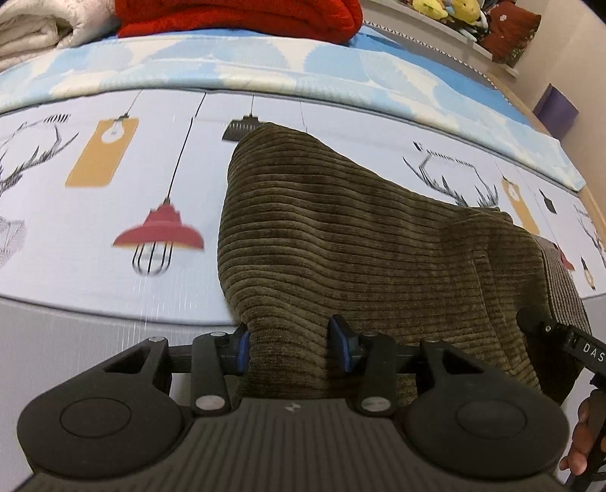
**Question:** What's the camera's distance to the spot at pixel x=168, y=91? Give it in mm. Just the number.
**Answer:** 327

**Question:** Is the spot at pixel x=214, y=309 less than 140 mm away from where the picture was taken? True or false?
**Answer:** false

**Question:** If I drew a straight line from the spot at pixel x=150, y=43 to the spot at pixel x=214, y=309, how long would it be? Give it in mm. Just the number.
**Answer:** 581

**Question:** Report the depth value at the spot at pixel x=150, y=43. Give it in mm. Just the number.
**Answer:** 411

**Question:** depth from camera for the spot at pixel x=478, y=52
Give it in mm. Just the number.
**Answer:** 861

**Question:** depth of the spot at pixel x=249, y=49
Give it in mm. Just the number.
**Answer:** 430

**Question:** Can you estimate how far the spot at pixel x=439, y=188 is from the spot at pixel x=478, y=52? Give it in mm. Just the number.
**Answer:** 1204

